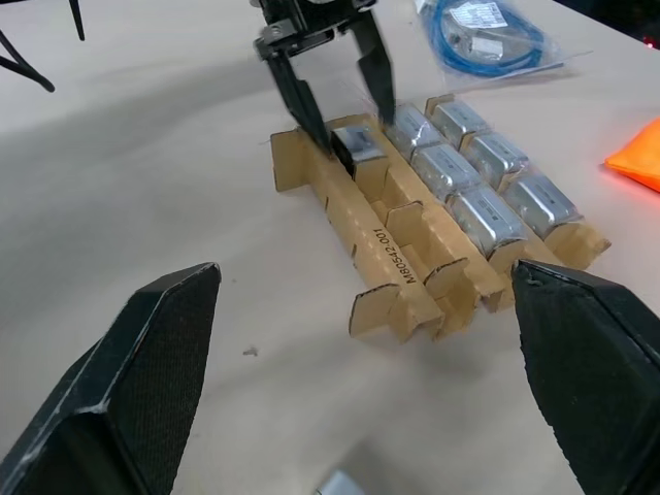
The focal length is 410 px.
Q: Quick check: how far is the spot at pixel <272, 194> from the spot at pixel <402, 151>? (in centimetres) Return JSON.
A: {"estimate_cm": 10.5}
Q: How far into the scene is the spot at pixel <180, 376>, counting from the camera? (in centimetres) Return JSON.
A: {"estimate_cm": 7.5}
Q: Estimate the distance between the camera and the spot at pixel <402, 151>. (in centimetres) Return JSON.
A: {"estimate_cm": 30.1}
